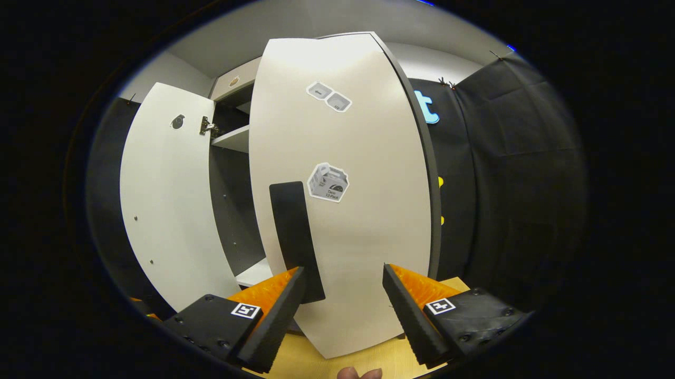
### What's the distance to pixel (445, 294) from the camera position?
Roughly 7.2 centimeters.

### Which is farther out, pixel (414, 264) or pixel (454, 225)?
I think pixel (454, 225).

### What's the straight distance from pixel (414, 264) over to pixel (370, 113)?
I'd say 28.6 centimeters.

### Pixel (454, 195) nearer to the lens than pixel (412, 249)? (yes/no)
no

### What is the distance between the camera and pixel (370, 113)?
Pixel (370, 113) sits about 23.0 centimeters away.

